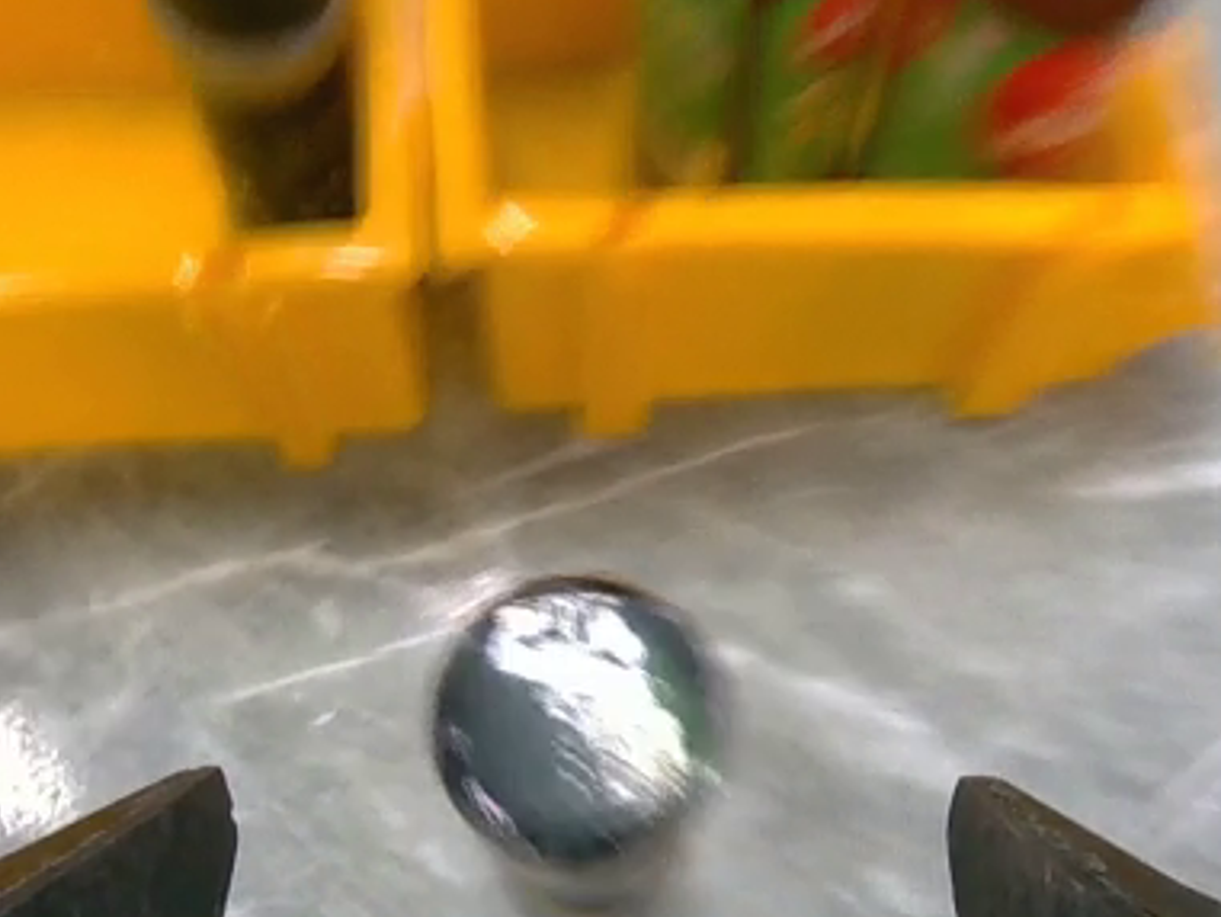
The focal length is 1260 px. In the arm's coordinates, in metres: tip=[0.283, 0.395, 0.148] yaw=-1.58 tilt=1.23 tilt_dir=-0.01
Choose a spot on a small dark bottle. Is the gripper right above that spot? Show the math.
Small dark bottle: at (257, 14)
Spot straight below the gripper: (584, 837)
Offset right in the image ~ -0.060 m
Offset up in the image ~ 0.149 m
Image right, in the arm's axes = (cos(yaw), sin(yaw)) = (cos(-1.58), sin(-1.58)) = (-0.009, -1.000)
Image up, in the arm's axes = (-sin(yaw), cos(yaw)) = (1.000, -0.009)
Move = offset right * image right + offset up * image up = -0.060 * (-0.009, -1.000) + 0.149 * (1.000, -0.009) = (0.150, 0.059) m
Target = tip + move = (0.283, 0.395) + (0.150, 0.059) = (0.433, 0.454) m
Distance to move = sqrt(0.150**2 + 0.059**2) = 0.161 m
Lined up (within 0.02 m)? 0.161 >= 0.02, so no
